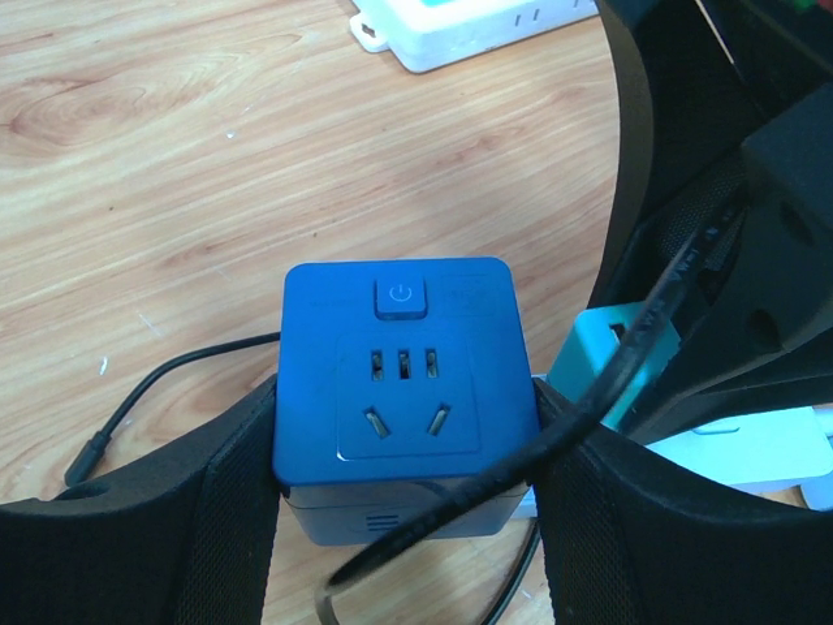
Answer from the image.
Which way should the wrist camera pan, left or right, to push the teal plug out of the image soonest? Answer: left
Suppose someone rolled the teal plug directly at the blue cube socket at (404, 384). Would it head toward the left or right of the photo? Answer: left
